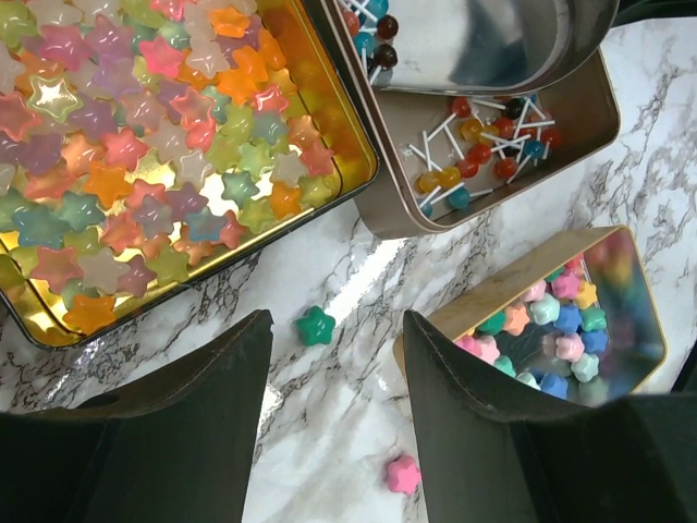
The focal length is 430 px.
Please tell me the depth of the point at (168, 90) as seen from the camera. Looks like 216 millimetres.
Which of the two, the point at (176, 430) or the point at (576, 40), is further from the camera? The point at (576, 40) is the farther one.
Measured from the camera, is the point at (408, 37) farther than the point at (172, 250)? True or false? true
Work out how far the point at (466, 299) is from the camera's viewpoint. Roughly 295 millimetres.
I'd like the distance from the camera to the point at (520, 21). It's roughly 279 millimetres from the lens.
